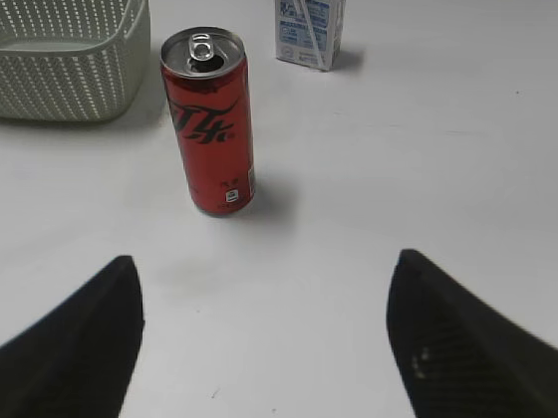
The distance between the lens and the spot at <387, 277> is 37.8 cm.
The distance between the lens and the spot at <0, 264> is 38.7 cm.
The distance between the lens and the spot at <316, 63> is 52.2 cm.
